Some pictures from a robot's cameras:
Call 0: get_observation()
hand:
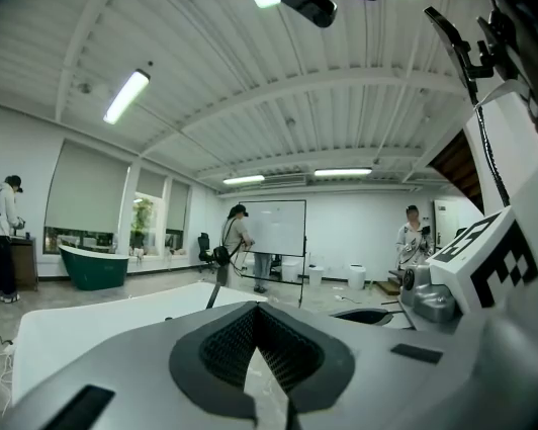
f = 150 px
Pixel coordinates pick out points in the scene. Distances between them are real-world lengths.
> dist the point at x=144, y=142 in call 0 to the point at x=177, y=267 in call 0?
327 centimetres.
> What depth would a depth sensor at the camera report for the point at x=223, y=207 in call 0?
545 centimetres.
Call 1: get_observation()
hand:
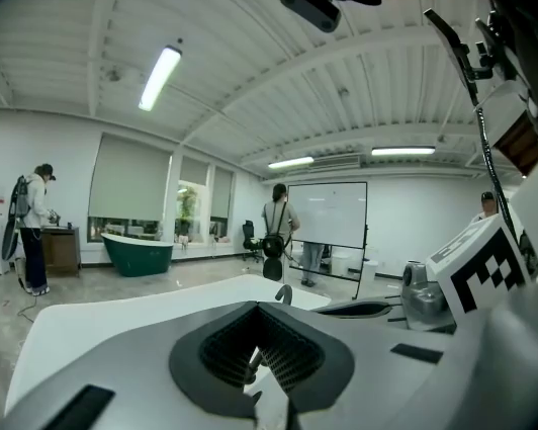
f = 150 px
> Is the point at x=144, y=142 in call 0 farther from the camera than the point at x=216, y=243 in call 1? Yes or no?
No.
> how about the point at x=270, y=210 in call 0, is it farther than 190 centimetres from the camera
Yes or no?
Yes.
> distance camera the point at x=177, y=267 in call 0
366 centimetres.
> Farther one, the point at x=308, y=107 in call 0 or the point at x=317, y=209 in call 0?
The point at x=317, y=209 in call 0.
